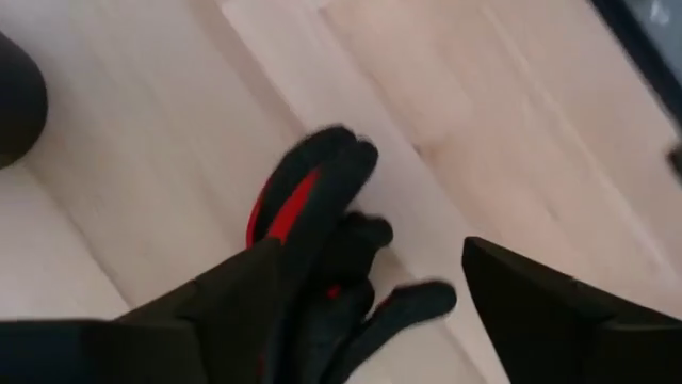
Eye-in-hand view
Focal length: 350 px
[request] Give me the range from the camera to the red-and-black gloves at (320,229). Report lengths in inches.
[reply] Roughly 5.5 in from the viewpoint.
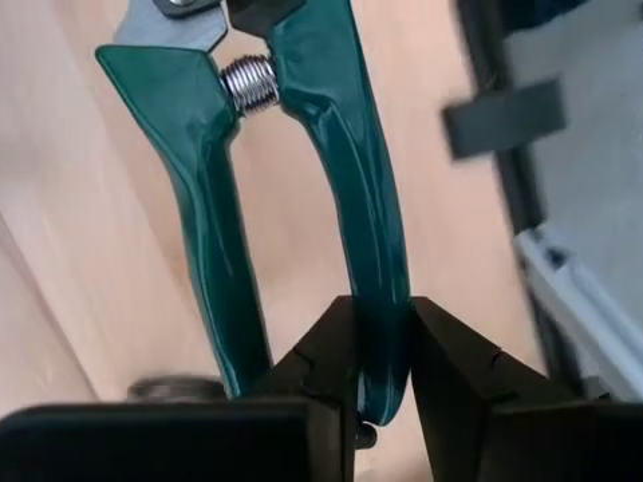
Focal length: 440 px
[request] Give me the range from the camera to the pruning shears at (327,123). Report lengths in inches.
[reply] Roughly 3.4 in from the viewpoint.
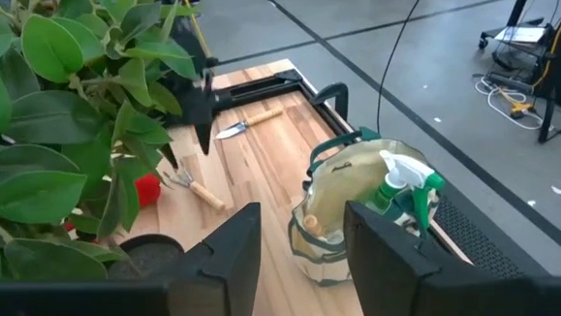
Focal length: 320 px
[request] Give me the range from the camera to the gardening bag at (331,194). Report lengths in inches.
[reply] Roughly 17.3 in from the viewpoint.
